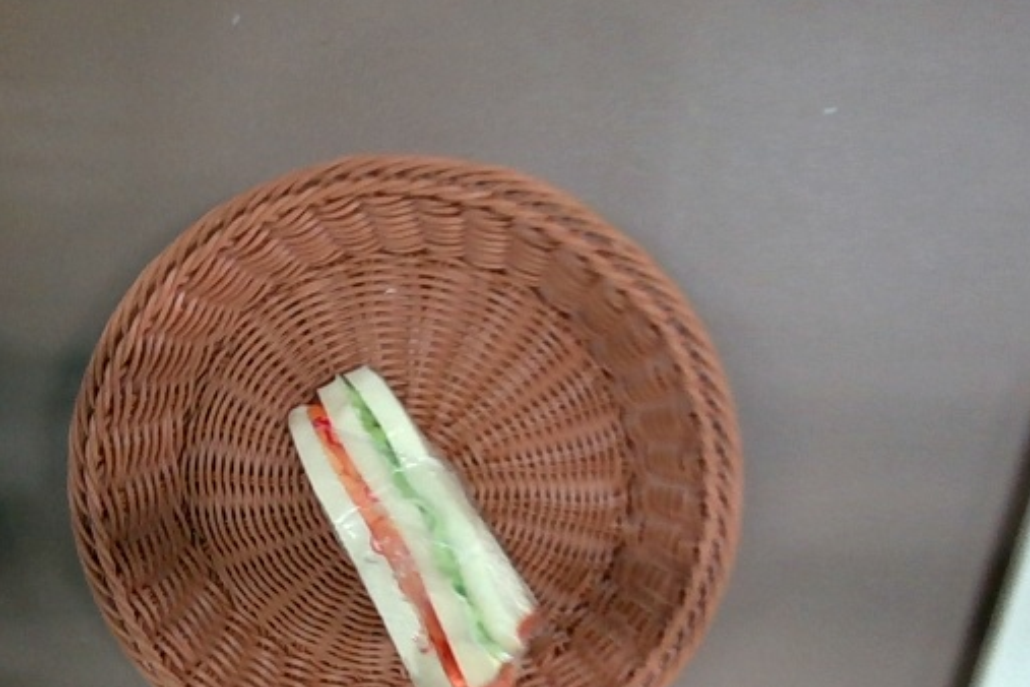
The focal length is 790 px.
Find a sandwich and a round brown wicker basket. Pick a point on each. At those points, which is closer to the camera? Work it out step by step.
Sandwich: at (413, 537), depth ≈ 30.8 cm
Round brown wicker basket: at (177, 460), depth ≈ 38.4 cm
Comparison: 30.8 < 38.4
Answer: sandwich
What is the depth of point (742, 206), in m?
0.36
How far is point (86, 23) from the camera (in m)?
0.35
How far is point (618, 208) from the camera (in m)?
0.36
